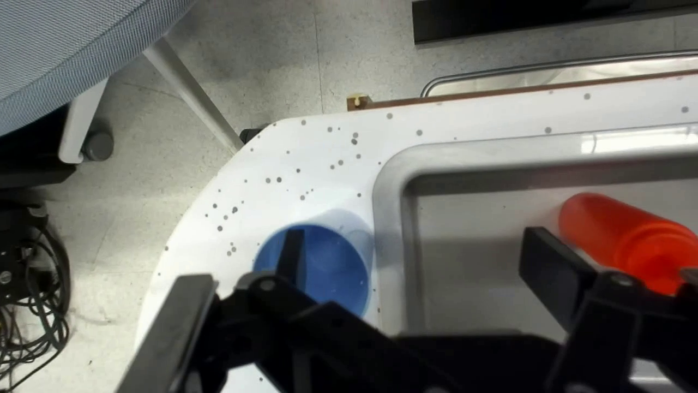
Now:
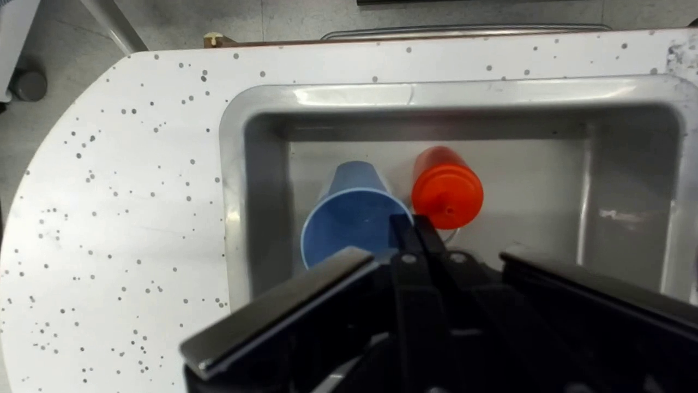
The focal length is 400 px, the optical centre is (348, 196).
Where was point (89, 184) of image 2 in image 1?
[231, 258]
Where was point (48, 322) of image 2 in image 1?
out of view
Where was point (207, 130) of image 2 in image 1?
[358, 194]
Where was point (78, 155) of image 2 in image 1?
[220, 227]
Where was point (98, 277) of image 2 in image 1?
hidden
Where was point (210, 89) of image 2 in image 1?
[362, 152]
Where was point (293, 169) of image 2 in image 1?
[422, 226]
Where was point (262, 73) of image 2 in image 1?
[418, 132]
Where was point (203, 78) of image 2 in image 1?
[353, 141]
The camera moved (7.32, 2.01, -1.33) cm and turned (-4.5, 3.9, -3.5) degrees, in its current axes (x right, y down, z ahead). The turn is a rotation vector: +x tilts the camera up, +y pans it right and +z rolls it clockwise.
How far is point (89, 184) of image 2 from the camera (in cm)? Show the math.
In image 1: (231, 258)
Lens distortion: small
With the camera's turn undone = (231, 258) rotated by (4.5, -3.9, 3.5) degrees = (199, 219)
Disparity in x = 199 - 89 = 110 px
Pixels from centre = 199 - 348 = -149 px
Depth = (focal length * move right - pixels from centre * move ahead) / disparity = (400 * 7.32 - (-149) * (-1.33)) / 110 = (2928 - 198.17) / 110 = 2729.83 / 110 = 24.8 cm
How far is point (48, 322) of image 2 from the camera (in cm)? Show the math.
In image 1: out of view, so can't triangulate
Estimated depth ~ 26.9 cm
